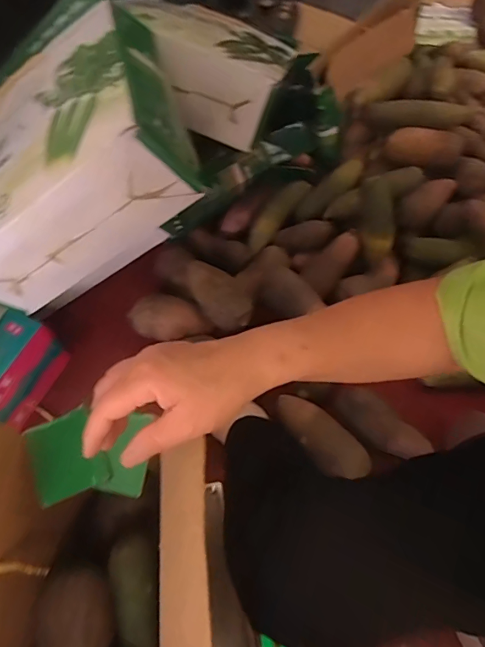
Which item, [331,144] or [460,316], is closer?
[460,316]

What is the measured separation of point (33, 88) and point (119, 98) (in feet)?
0.643

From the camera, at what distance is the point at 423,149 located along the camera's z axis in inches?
34.60

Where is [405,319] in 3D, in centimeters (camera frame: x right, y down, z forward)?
(12.2, -0.4, 33.8)

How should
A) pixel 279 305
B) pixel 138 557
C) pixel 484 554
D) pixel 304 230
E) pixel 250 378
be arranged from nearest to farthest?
pixel 250 378 → pixel 484 554 → pixel 138 557 → pixel 279 305 → pixel 304 230

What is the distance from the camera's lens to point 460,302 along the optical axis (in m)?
0.327

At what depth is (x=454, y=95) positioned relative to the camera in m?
1.003

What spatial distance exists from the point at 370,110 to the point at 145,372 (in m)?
0.845

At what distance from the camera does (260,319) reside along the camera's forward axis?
2.632ft

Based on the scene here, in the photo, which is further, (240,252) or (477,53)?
(477,53)

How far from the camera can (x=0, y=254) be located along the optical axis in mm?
517

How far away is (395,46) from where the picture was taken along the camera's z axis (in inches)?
44.58

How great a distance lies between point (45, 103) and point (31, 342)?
0.388 metres

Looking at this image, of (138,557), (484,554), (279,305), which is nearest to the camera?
(484,554)

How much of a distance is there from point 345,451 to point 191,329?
336 millimetres

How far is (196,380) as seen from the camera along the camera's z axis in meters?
0.298

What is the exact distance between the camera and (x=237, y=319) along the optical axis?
2.569 feet

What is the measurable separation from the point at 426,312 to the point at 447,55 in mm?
1038

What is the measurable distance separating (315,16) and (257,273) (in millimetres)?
788

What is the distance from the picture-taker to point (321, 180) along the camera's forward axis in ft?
3.081

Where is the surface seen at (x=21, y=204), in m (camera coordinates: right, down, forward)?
(-0.256, -0.138, 0.487)

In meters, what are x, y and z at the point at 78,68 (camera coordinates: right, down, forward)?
(-0.204, -0.317, 0.516)

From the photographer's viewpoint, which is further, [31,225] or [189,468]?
[31,225]
